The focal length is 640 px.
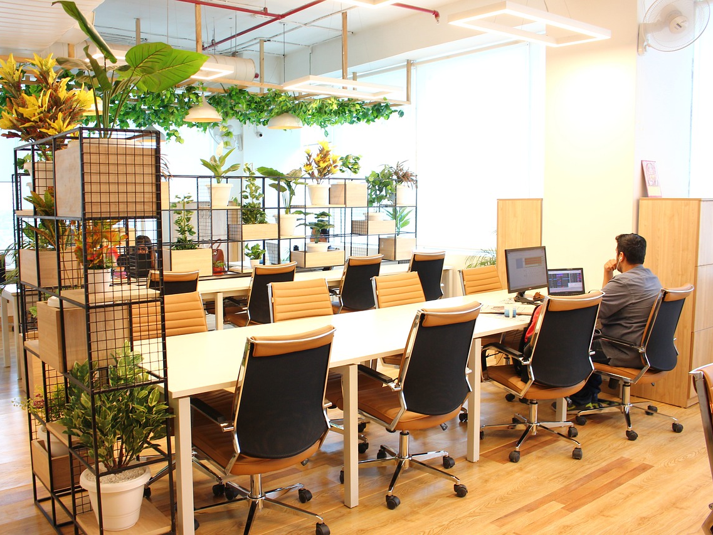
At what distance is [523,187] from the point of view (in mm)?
7890

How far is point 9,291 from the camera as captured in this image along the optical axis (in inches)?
224

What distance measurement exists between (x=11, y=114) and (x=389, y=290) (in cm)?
276

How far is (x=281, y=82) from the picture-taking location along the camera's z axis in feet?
35.9

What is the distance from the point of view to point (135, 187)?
248 cm

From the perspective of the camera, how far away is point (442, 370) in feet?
10.7

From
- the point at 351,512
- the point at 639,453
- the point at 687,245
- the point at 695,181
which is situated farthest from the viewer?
the point at 695,181

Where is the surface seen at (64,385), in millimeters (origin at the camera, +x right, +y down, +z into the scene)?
(-1370, 554, 2978)

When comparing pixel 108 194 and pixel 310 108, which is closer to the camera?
pixel 108 194

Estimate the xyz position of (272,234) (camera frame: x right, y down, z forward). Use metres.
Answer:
(-0.87, -0.34, 6.58)

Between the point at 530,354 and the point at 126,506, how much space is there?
2309 mm

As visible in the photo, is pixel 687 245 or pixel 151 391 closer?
pixel 151 391

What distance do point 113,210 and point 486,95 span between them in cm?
660

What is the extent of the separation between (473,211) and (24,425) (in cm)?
589

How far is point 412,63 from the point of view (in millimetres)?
9001

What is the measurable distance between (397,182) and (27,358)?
513 centimetres

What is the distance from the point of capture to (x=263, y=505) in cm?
307

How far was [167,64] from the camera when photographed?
8.34 ft

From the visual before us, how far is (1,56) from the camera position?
5489 millimetres

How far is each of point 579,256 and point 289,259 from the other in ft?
11.0

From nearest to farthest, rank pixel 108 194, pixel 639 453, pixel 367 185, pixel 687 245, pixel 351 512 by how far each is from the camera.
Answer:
pixel 108 194 → pixel 351 512 → pixel 639 453 → pixel 687 245 → pixel 367 185

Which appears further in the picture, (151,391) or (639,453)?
(639,453)

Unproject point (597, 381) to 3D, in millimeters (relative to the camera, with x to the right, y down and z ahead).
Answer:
(1711, 812, 4610)
